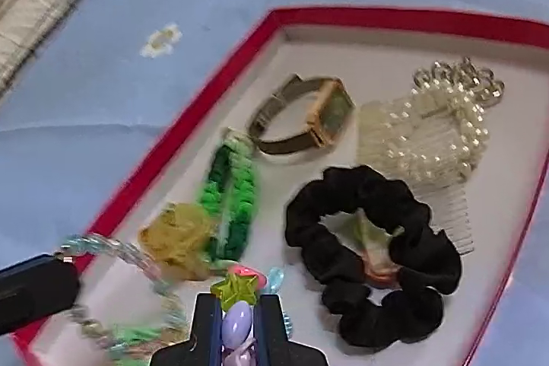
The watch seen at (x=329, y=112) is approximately 5.8 centimetres in width.
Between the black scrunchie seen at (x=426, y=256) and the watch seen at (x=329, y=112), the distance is 11.1 centimetres.
